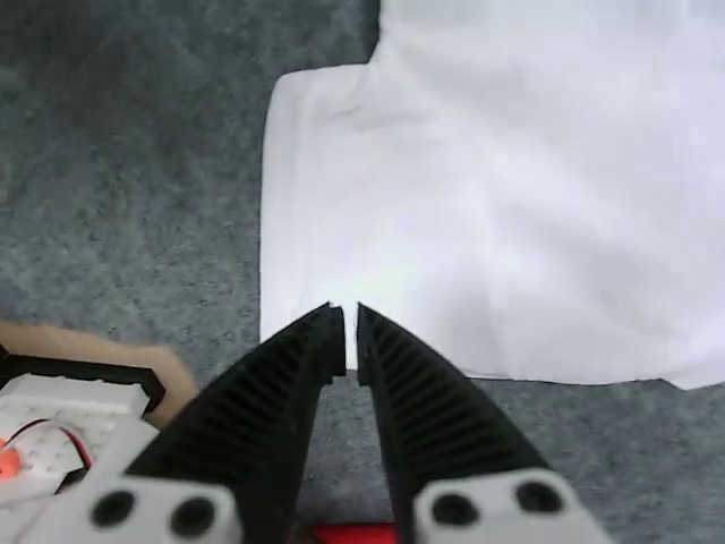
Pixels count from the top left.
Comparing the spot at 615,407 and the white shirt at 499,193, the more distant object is the spot at 615,407.
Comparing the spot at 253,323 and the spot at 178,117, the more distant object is the spot at 253,323.
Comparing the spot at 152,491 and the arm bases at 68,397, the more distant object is the arm bases at 68,397.
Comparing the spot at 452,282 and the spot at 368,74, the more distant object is the spot at 452,282.
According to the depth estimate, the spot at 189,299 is 20.9 centimetres from the camera.
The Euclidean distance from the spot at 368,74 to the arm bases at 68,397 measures 17.2 centimetres.
